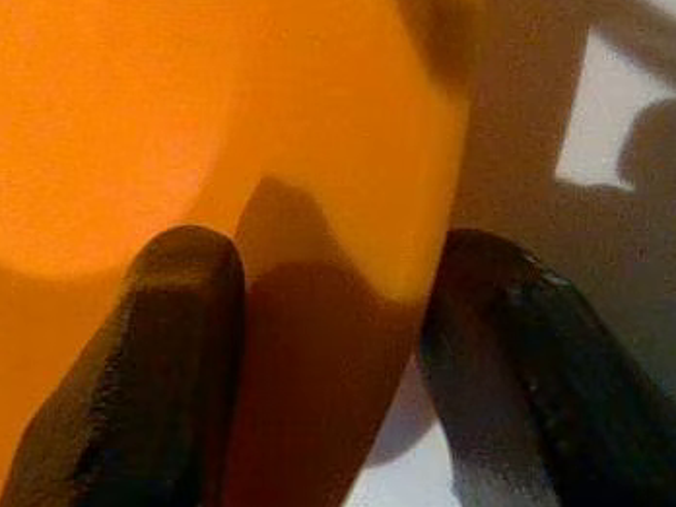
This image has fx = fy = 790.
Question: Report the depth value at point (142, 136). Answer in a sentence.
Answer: Its depth is about 137 mm.

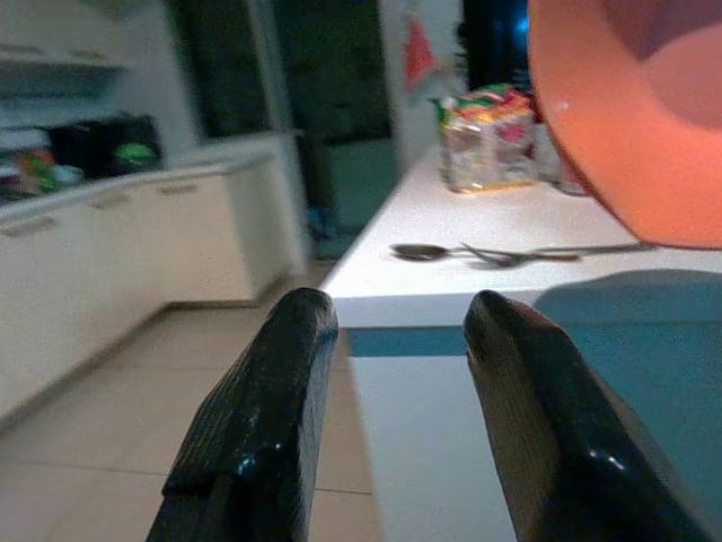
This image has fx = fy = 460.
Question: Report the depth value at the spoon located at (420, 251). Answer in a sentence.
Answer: Its depth is about 496 mm.

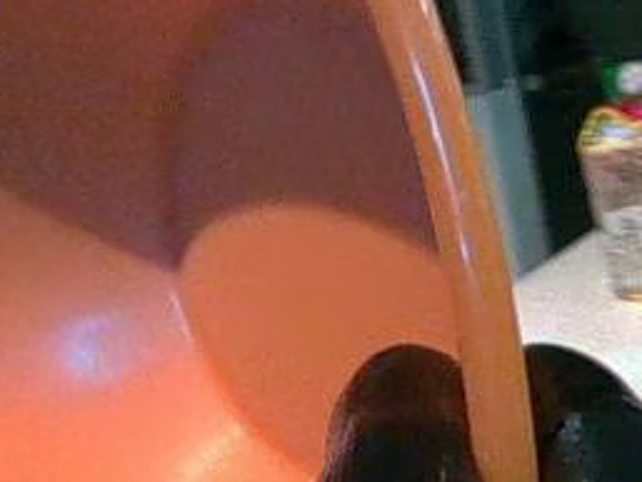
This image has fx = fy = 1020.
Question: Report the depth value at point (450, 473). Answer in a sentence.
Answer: Its depth is about 65 mm.

